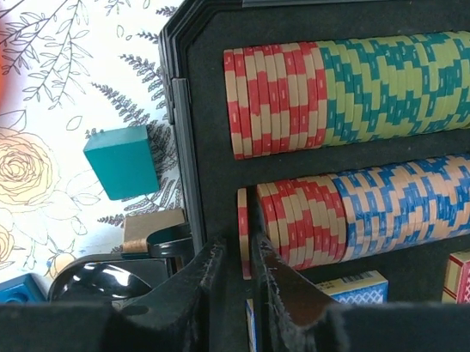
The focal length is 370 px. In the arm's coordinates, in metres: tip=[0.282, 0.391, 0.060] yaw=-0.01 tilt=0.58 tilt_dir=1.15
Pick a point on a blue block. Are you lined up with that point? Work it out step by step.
Blue block: pixel (119, 155)
Going straight down, the gripper lands at: (237, 240)
Offset right in the picture ≈ -0.043 m
Offset up in the picture ≈ 0.033 m
Picture right, in the arm's axes = (cos(yaw), sin(yaw)) = (cos(-0.01), sin(-0.01)) = (1.000, -0.010)
Picture up, in the arm's axes = (-sin(yaw), cos(yaw)) = (0.010, 1.000)
Move = offset right × picture right + offset up × picture up = -0.043 × (1.000, -0.010) + 0.033 × (0.010, 1.000) = (-0.043, 0.033) m
Goal = tip + move = (0.282, 0.391) + (-0.043, 0.033) = (0.239, 0.424) m
Distance to move = √((-0.043)² + 0.033²) = 0.054 m
Lined up (within 0.02 m)? 0.054 ≥ 0.02, so no
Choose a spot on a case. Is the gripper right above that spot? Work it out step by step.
Case: pixel (224, 19)
Going straight down, the gripper lands at: (237, 240)
Offset right in the picture ≈ -0.003 m
Offset up in the picture ≈ 0.081 m
Picture right, in the arm's axes = (cos(yaw), sin(yaw)) = (cos(-0.01), sin(-0.01)) = (1.000, -0.010)
Picture up, in the arm's axes = (-sin(yaw), cos(yaw)) = (0.010, 1.000)
Move = offset right × picture right + offset up × picture up = -0.003 × (1.000, -0.010) + 0.081 × (0.010, 1.000) = (-0.002, 0.081) m
Goal = tip + move = (0.282, 0.391) + (-0.002, 0.081) = (0.280, 0.472) m
Distance to move = √((-0.002)² + 0.081²) = 0.081 m
Lined up (within 0.02 m)? 0.081 ≥ 0.02, so no
